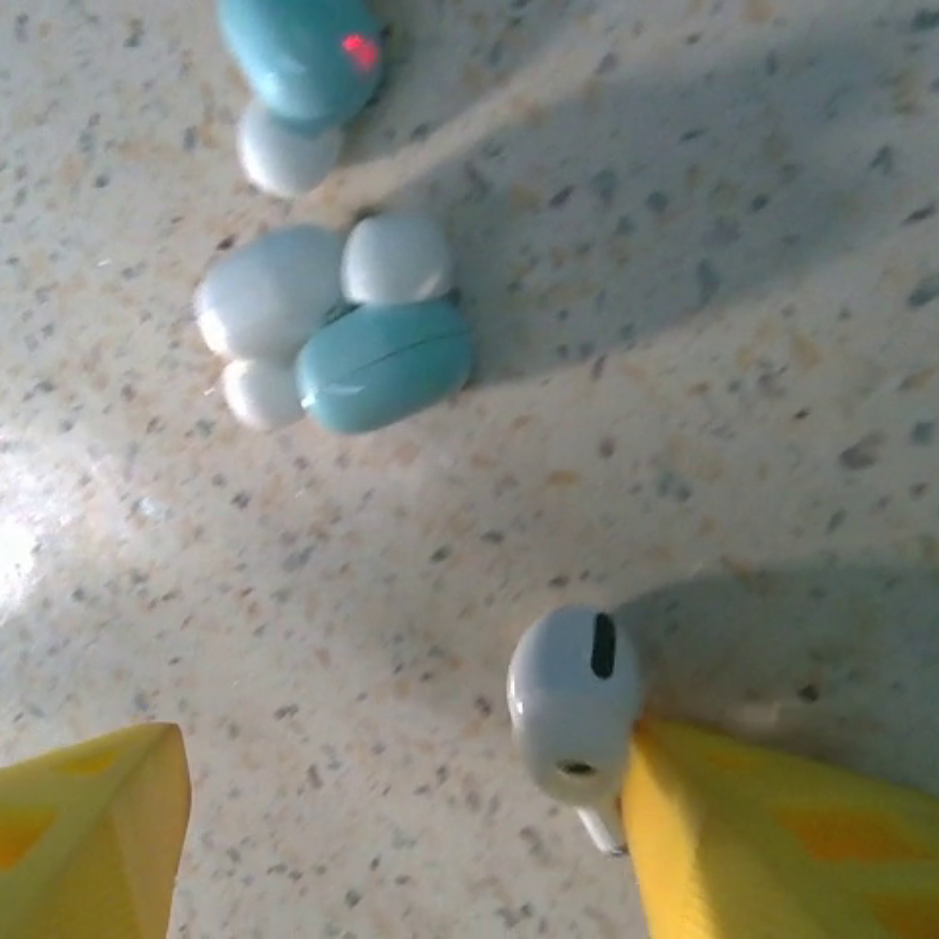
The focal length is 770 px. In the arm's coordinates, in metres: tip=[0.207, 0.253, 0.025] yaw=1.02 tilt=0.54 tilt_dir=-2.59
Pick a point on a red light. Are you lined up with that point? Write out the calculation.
Red light: pixel (360, 49)
Spot straight below the gripper: (459, 699)
Gap right in the picture ~ -0.008 m
Gap up in the picture ~ 0.082 m
Picture right, in the arm's axes = (cos(yaw), sin(yaw)) = (cos(1.02), sin(1.02)) = (0.523, 0.852)
Picture up, in the arm's axes = (-sin(yaw), cos(yaw)) = (-0.852, 0.523)
Move = gap right * picture right + gap up * picture up = -0.008 * (0.523, 0.852) + 0.082 * (-0.852, 0.523) = (-0.074, 0.036) m
New position = tip + move = (0.207, 0.253) + (-0.074, 0.036) = (0.133, 0.289) m
Length of the move = sqrt((-0.074)**2 + 0.036**2) = 0.082 m
Lined up (within 0.02 m)? 0.082 >= 0.02, so no
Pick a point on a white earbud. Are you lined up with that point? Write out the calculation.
White earbud: pixel (570, 715)
Spot straight below the gripper: (459, 699)
Gap right in the picture ~ 0.019 m
Gap up in the picture ~ 0.009 m (as if seen from straight overhead; perspective puts the point's pixel below the landing spot)
Picture right, in the arm's axes = (cos(yaw), sin(yaw)) = (cos(1.02), sin(1.02)) = (0.523, 0.852)
Picture up, in the arm's axes = (-sin(yaw), cos(yaw)) = (-0.852, 0.523)
Move = gap right * picture right + gap up * picture up = 0.019 * (0.523, 0.852) + 0.009 * (-0.852, 0.523) = (0.002, 0.021) m
New position = tip + move = (0.207, 0.253) + (0.002, 0.021) = (0.209, 0.274) m
Length of the move = sqrt(0.002**2 + 0.021**2) = 0.021 m
Lined up (within 0.02 m)? 0.021 >= 0.02, so no
